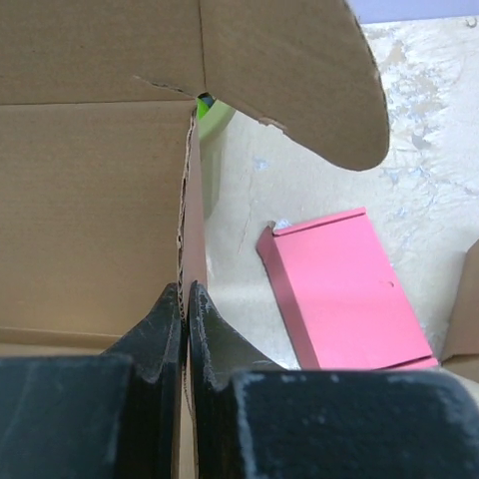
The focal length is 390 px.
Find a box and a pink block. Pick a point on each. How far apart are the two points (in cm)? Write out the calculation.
Box: pixel (470, 353), depth ≈ 25.6 cm
Pink block: pixel (343, 303), depth ≈ 29.5 cm
Offset across the image ≈ 7.5 cm
Depth offset = 29.5 - 25.6 = 3.9 cm
Straight-line distance = √(offset across the image² + depth offset²) = √(7.5² + 3.9²) = 8.5 cm
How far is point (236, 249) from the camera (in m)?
0.347
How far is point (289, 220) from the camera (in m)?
0.353
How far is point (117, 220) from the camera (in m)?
0.176
